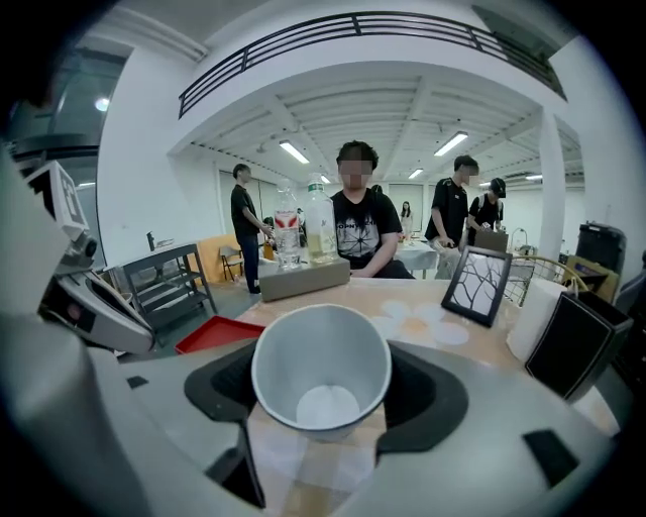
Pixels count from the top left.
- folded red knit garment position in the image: Not in frame.
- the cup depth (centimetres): 12
